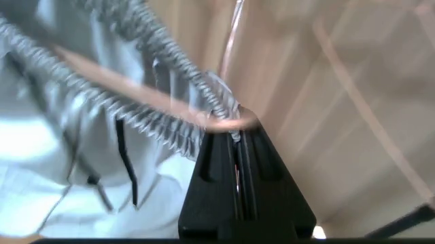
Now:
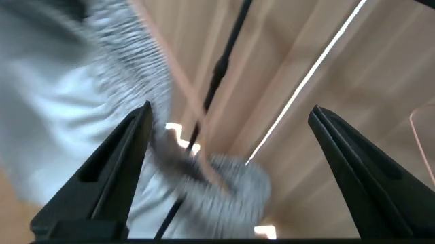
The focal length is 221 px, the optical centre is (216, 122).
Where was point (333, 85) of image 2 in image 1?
[252, 18]
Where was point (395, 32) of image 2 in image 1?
out of view
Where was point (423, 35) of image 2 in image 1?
out of view
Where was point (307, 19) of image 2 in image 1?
out of view
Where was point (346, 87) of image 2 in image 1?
[265, 17]
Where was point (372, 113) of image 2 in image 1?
[293, 35]
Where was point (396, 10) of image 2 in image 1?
out of view
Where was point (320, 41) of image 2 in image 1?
out of view
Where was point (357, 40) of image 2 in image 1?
out of view
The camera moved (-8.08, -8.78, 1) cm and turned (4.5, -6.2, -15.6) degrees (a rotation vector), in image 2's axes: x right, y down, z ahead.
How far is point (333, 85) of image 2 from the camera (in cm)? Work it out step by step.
In image 1: (252, 18)
Lens distortion: small
Without the rotation = (252, 18) rotated by (-4.5, 6.2, 15.6) degrees = (300, 52)
Shift in x = 300 - 333 = -33 px
Pixels from centre = 300 - 216 = 84 px
Depth = (focal length * move right - pixels from centre * move ahead) / shift = (221 * (-8.08) - 84 * 1) / (-33) = (-1785.68 - 84) / (-33) = -1869.68 / (-33) = 56.7 cm
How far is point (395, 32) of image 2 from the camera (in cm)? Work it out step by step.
In image 1: out of view, so can't triangulate
Depth by eye ≈ 44.9 cm
